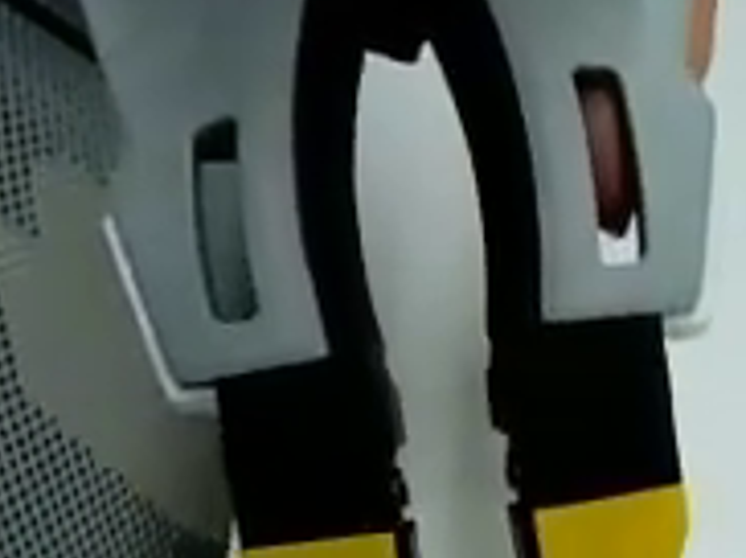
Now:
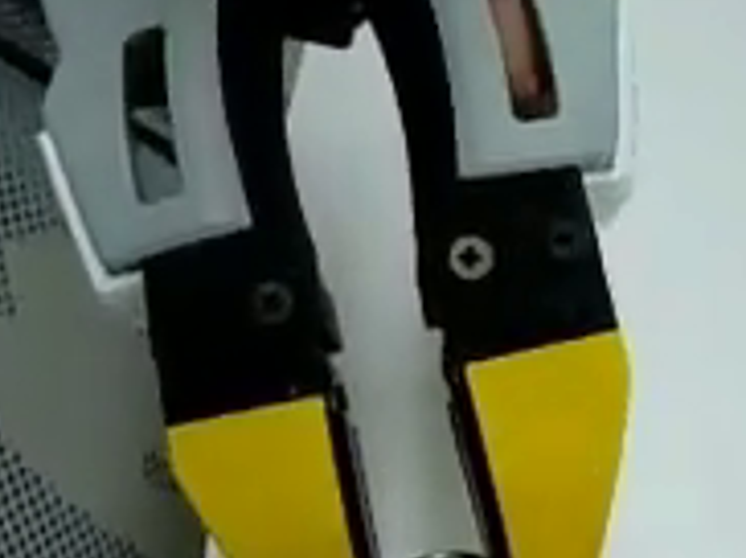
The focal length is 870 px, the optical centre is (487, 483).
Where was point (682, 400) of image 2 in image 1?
[716, 419]
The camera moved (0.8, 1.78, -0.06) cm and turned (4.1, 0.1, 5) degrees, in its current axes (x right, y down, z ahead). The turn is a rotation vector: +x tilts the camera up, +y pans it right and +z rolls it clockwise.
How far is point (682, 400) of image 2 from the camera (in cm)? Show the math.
Same point in image 1: (716, 419)
Lens distortion: small
With the camera's turn undone = (716, 419) rotated by (-4.1, -0.1, -5) degrees = (710, 462)
Shift in y = 462 - 400 = 62 px
Pixels from centre = 462 - 483 = -21 px
Depth = (focal length · move down - pixels from centre · move ahead) / shift = (870 · 1.78 - (-21) · (-0.06)) / 62 = (1548.6 - 1.26) / 62 = 1547.34 / 62 = 25.0 cm
